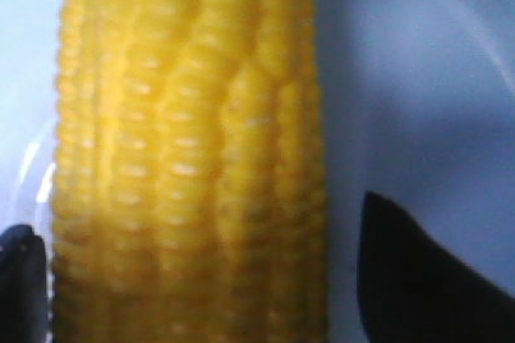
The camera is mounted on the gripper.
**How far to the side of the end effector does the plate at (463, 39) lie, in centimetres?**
right: 4.9

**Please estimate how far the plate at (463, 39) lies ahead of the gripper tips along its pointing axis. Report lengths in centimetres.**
2.1

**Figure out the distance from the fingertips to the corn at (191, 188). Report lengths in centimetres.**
3.0

